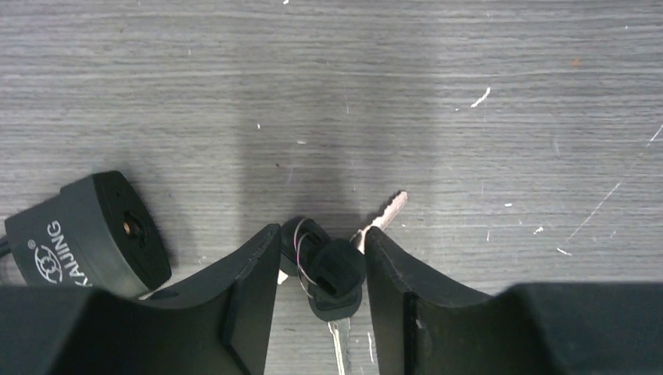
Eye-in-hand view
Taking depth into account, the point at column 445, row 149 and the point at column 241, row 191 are 10.0 centimetres apart.
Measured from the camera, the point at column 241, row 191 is 16.3 centimetres away.
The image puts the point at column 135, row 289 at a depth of 14.1 centimetres.
